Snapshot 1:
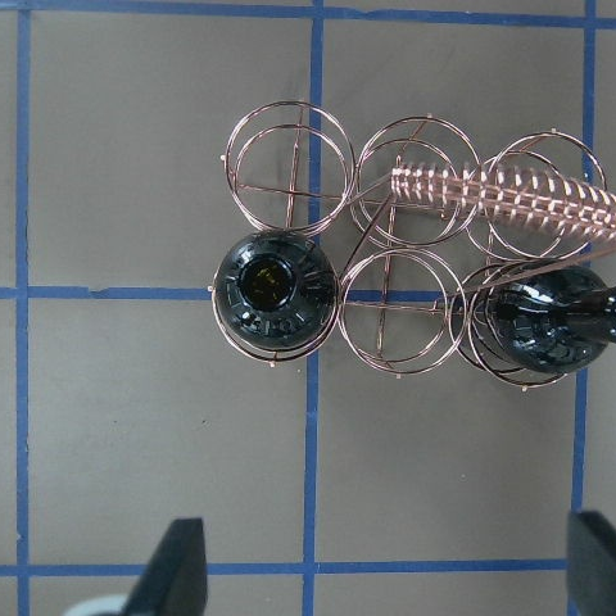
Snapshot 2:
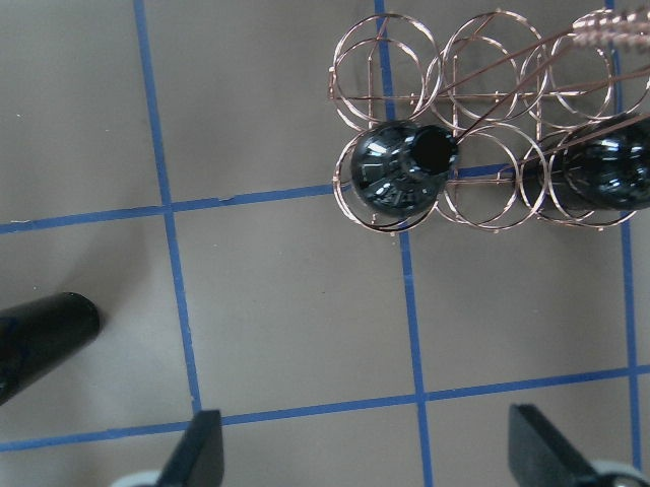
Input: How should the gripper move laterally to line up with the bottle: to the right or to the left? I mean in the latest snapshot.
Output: left
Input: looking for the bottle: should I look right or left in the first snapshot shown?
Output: right
